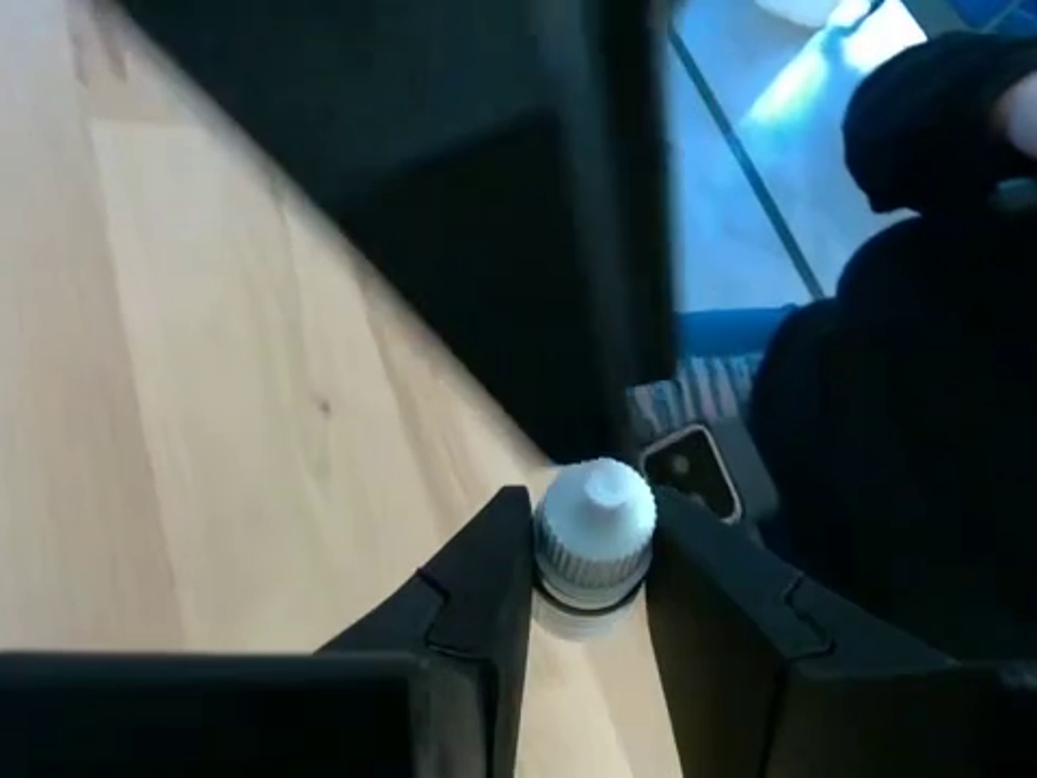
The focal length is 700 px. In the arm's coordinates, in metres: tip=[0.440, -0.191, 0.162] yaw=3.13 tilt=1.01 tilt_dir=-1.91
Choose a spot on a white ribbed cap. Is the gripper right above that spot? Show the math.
White ribbed cap: at (593, 526)
Where the gripper would land: (328, 694)
Error right in the image: about -0.010 m, ignoring height (the point only appears right of the landing spot because of the viewpoint)
Error up in the image: about -0.010 m, ignoring height (the point only appears above the landing spot because of the viewpoint)
Image right, in the arm's axes = (cos(yaw), sin(yaw)) = (cos(3.13), sin(3.13)) = (-1.000, 0.012)
Image up, in the arm's axes = (-sin(yaw), cos(yaw)) = (-0.012, -1.000)
Move = error right * image right + error up * image up = -0.010 * (-1.000, 0.012) + (-0.010) * (-0.012, -1.000) = (0.010, 0.010) m
New position = tip + move = (0.440, -0.191) + (0.010, 0.010) = (0.450, -0.181) m
Distance to move = sqrt(0.010^2 + 0.010^2) = 0.014 m
Lined up (within 0.02 m)? 0.014 < 0.02, so yes
